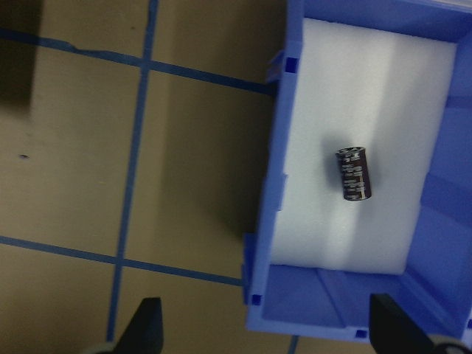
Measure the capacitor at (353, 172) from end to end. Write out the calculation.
Physical size ≈ 5.9 cm
Edges: (350, 147), (357, 200)
Size in the image = √((357 - 350)² + (200 - 147)²) = 53 px
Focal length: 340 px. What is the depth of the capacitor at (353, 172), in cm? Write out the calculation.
Depth = focal length · physical size / size in the image = 340 · 5.9 / 53 = 37.8 cm
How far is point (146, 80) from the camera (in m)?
0.36
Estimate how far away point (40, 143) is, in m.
0.37
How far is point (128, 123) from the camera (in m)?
0.36
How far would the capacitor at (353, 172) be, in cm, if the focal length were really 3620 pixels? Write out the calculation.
Depth = focal length · physical size / size in the image = 3620 · 5.9 / 53 = 403.0 cm
